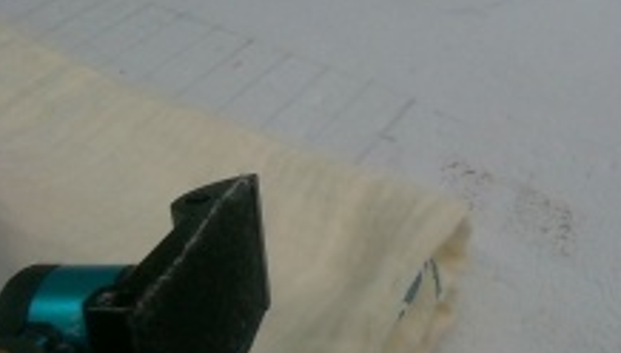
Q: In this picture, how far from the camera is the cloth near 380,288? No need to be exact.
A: It's about 14 centimeters away.
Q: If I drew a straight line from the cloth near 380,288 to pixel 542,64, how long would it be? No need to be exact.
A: Roughly 14 centimeters.
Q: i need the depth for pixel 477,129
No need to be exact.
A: Somewhere near 22 centimeters.
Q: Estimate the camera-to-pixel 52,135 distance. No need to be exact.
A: Roughly 21 centimeters.
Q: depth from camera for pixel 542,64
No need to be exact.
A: 24 centimeters or so.
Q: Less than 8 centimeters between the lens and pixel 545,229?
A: No.
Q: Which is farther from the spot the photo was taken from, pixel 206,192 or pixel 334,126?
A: The more distant is pixel 334,126.
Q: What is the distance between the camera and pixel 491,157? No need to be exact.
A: Close to 21 centimeters.
